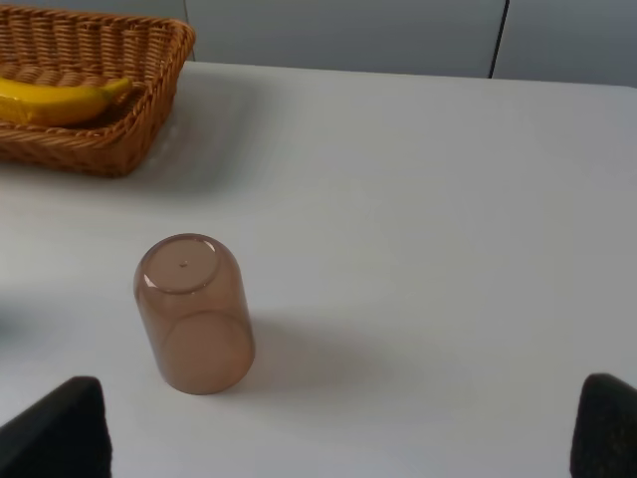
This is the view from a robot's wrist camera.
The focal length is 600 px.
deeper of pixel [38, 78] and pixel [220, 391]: pixel [38, 78]
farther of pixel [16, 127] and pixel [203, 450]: pixel [16, 127]
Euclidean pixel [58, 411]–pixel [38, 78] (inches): 24.4
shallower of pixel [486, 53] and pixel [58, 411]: pixel [58, 411]
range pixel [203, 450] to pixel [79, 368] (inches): 4.3
